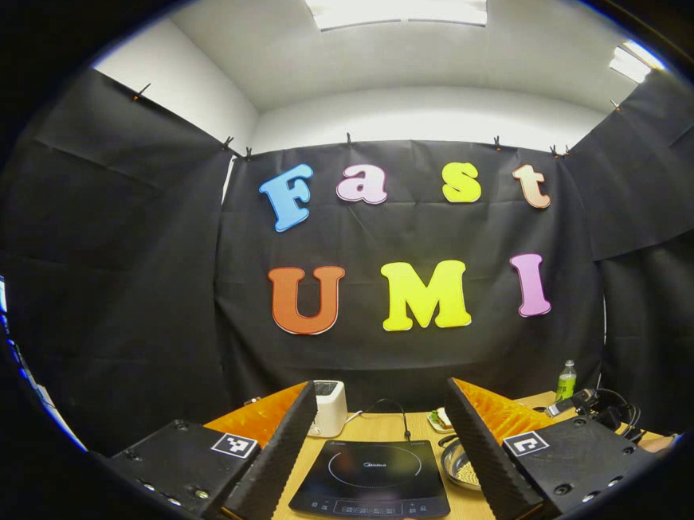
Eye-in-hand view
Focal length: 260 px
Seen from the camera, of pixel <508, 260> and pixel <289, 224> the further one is pixel <289, 224>.
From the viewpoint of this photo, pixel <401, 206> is 41.5 inches away.
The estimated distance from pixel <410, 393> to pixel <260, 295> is 28.7 inches.
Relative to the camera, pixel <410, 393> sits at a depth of 31.5 inches.
